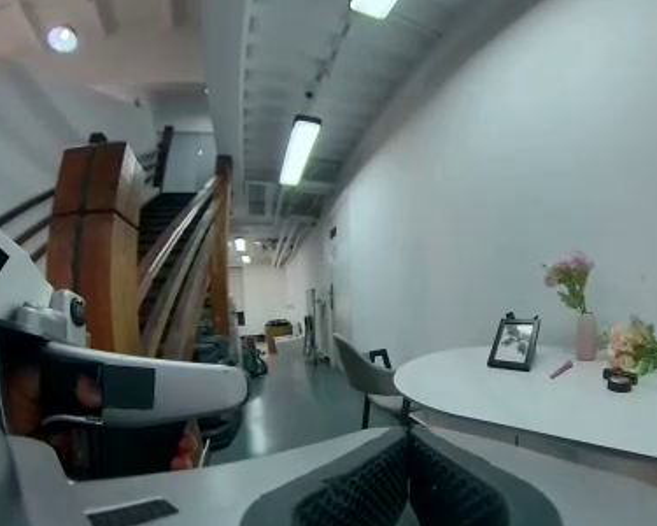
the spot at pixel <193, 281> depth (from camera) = 1.542 metres
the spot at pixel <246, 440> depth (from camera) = 1.763 metres
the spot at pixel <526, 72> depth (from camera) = 0.792 metres
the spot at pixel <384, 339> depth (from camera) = 2.047 metres
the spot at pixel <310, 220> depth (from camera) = 4.341 metres
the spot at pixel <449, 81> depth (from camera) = 1.302 metres
